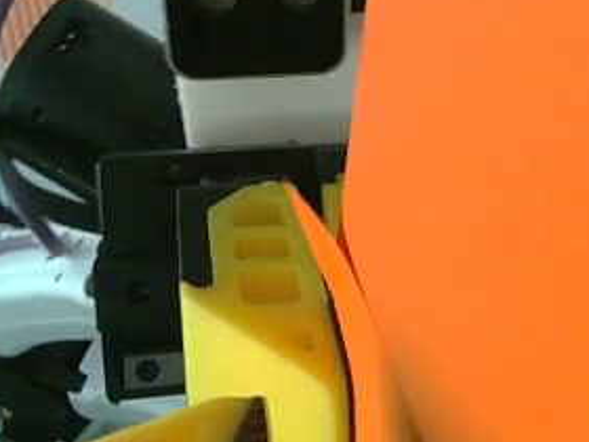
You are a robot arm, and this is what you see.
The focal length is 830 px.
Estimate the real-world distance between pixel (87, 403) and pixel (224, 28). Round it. 16 in.
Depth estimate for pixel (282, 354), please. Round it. 5 in.
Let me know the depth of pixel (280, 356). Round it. 5 in.
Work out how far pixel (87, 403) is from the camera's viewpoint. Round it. 21 in.
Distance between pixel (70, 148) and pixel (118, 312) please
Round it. 3 in.
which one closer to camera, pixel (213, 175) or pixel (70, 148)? Pixel (213, 175).
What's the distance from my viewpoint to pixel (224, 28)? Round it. 7 in.
